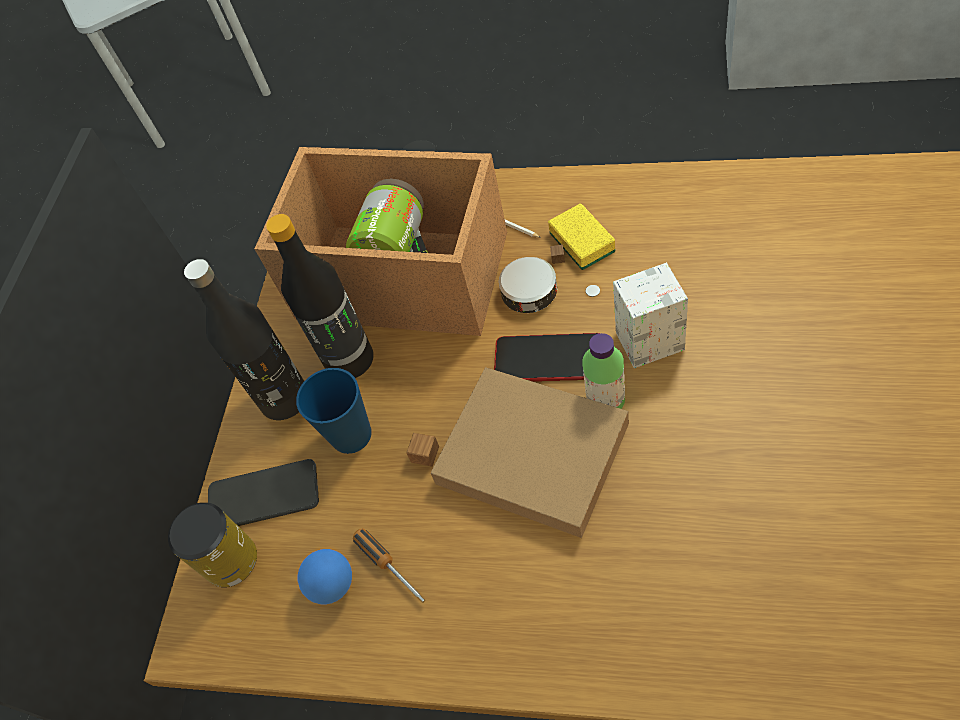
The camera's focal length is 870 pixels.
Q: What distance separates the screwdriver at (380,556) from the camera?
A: approximately 110.1 cm
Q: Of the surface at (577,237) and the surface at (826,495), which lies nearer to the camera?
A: the surface at (826,495)
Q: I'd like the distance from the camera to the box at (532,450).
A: approximately 113.0 cm
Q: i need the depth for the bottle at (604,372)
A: approximately 109.8 cm
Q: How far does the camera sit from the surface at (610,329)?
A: approximately 125.6 cm
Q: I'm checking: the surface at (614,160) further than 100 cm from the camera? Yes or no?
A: yes
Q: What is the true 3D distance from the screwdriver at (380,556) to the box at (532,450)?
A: approximately 23.5 cm
